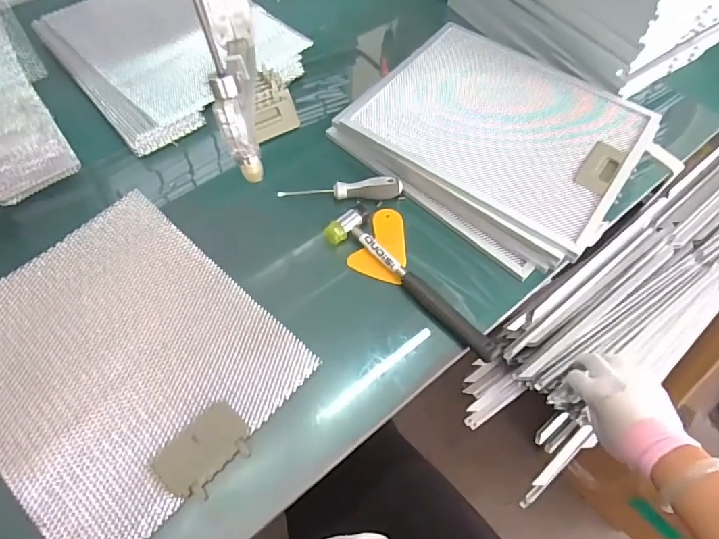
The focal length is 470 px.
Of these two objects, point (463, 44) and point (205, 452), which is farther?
point (463, 44)

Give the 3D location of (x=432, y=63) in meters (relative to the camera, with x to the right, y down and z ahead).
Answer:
(0.103, -0.291, 0.662)

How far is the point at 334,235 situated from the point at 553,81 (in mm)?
392

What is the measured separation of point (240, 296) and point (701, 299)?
2.214ft

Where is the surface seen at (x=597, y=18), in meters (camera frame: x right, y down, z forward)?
(0.320, -0.338, 0.633)

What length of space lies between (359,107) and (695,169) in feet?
1.94

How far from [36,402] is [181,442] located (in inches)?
5.86

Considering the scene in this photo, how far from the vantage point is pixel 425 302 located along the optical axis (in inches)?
21.11

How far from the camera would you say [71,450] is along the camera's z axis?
44.4cm

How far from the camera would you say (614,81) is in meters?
0.66

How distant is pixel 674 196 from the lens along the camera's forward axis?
2.454ft

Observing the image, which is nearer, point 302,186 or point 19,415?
point 19,415

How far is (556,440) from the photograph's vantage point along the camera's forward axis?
0.67 meters

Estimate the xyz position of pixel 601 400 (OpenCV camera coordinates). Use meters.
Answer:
(0.278, 0.150, 0.541)

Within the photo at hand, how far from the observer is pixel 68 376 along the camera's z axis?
0.48 m

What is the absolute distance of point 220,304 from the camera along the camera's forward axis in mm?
527

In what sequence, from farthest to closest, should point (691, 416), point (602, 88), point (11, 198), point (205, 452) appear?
point (691, 416) → point (602, 88) → point (11, 198) → point (205, 452)

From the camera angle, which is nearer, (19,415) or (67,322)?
(19,415)

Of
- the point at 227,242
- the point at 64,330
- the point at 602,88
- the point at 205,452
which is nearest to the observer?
the point at 205,452

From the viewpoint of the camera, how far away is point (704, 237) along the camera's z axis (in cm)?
72.8

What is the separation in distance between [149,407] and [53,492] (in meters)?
0.10

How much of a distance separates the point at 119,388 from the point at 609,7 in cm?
74.4

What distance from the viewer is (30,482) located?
1.384ft
